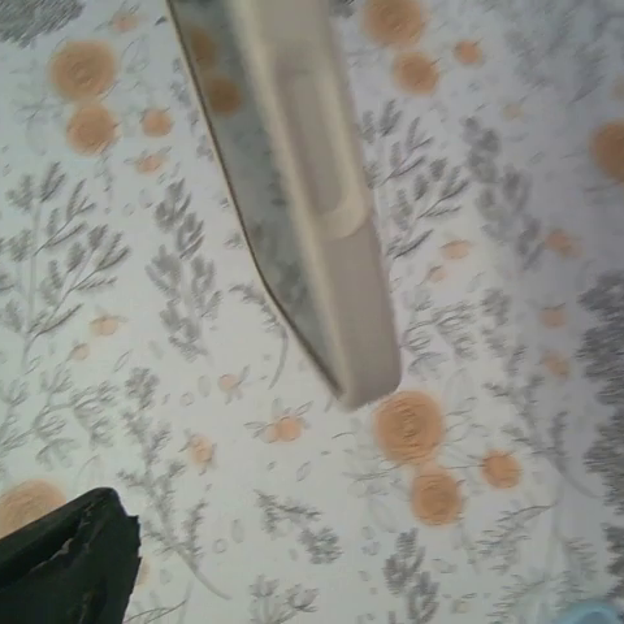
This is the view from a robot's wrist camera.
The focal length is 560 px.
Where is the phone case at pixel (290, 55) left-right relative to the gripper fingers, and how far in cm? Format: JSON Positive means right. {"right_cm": -1.5}
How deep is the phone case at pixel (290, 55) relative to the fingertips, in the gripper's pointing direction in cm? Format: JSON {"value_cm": 0.5}
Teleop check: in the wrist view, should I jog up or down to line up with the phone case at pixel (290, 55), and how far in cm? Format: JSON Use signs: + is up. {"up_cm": 7.1}
